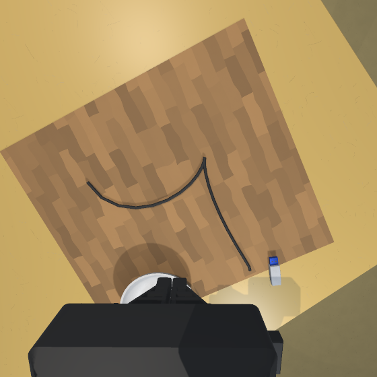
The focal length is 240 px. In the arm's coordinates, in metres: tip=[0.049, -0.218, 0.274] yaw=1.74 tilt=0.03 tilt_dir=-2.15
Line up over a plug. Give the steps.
Plug: pixel (275, 271)
Spot straight below the gripper: (185, 198)
Gap right in the picture ≈ 0.132 m
Gap up in the picture ≈ -0.106 m
Picture right, in the arm's axes = (cos(yaw), sin(yaw)) = (cos(1.74), sin(1.74)) = (-0.168, 0.986)
Picture up, in the arm's axes = (-sin(yaw), cos(yaw)) = (-0.986, -0.168)
Move = gap right × picture right + gap up × picture up = 0.132 × (-0.168, 0.986) + (-0.106) × (-0.986, -0.168) = (0.082, 0.148) m
Goal = tip + move = (0.049, -0.218) + (0.082, 0.148) = (0.131, -0.070) m
Distance to move = √(0.082² + 0.148²) = 0.169 m
Lined up before the move (within 0.02 m)? 0.169 ≥ 0.02, so no
